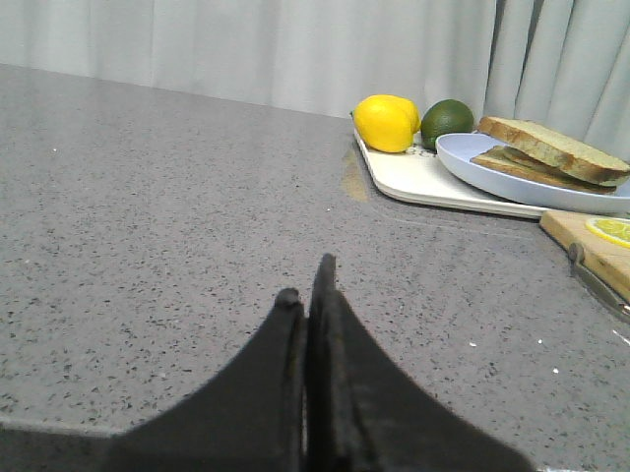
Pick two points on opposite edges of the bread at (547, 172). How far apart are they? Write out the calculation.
Physical span ≈ 13.8 cm
Opposite edges: (484, 153), (610, 192)
Apparent span = √((610 - 484)² + (192 - 153)²) = 132 px
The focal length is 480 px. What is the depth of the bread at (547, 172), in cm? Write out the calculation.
Distance = focal length · physical span / apparent span = 480 · 13.8 / 132 = 50.2 cm
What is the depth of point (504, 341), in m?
0.276
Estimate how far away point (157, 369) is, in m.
0.216
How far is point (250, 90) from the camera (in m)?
0.760
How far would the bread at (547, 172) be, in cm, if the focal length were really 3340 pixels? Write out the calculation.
Distance = focal length · physical span / apparent span = 3340 · 13.8 / 132 = 349.2 cm
